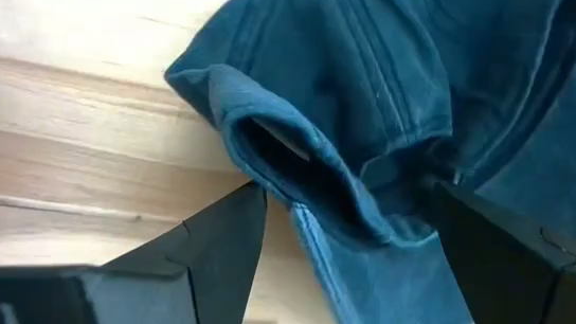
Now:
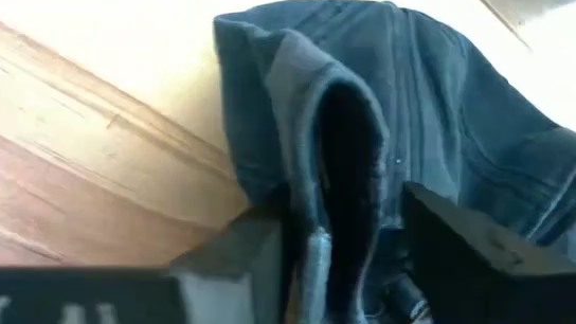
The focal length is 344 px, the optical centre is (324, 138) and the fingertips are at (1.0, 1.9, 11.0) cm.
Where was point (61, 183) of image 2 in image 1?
[163, 173]
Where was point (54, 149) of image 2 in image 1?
[145, 150]
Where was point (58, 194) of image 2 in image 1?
[164, 180]
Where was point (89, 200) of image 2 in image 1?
[186, 178]
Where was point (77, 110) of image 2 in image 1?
[151, 118]
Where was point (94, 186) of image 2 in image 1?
[188, 168]
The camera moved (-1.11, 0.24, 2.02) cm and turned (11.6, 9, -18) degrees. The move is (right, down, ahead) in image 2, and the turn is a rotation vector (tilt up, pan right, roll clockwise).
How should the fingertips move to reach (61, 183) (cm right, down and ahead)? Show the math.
Same point in image 1: (163, 173)
Lens distortion: small, but the parallax is too slight for a reliable depth
Depth: about 10.8 cm
Right of the camera = (x - centre x) * depth / focal length = (61 - 324) * 10.8 / 344 = -8.3 cm
Down from the camera = (y - centre y) * depth / focal length = (183 - 138) * 10.8 / 344 = 1.4 cm
From the fingertips = (right, down, depth) - fingertips = (-8.3, 1.4, 10.8) - (1.0, 1.9, 11.0) = (-9.3, -0.5, -0.2) cm
If I closed now, would that point be between the fingertips? no
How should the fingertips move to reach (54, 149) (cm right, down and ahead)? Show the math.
Same point in image 1: (145, 150)
Lens distortion: small, but the parallax is too slight for a reliable depth
Depth: about 10.7 cm
Right of the camera = (x - centre x) * depth / focal length = (54 - 324) * 10.7 / 344 = -8.4 cm
Down from the camera = (y - centre y) * depth / focal length = (149 - 138) * 10.7 / 344 = 0.3 cm
From the fingertips = (right, down, depth) - fingertips = (-8.4, 0.3, 10.7) - (1.0, 1.9, 11.0) = (-9.4, -1.6, -0.3) cm
If I closed now, would that point be between the fingertips? no
